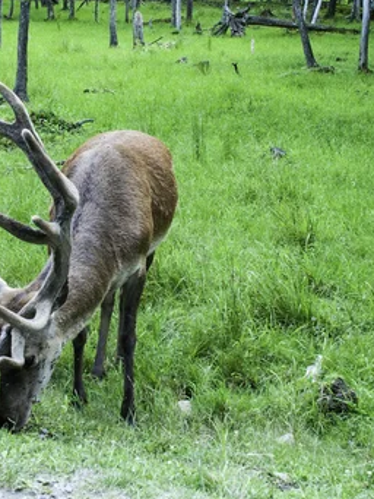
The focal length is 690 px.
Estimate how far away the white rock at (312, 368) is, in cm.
507.0
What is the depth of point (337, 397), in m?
4.637
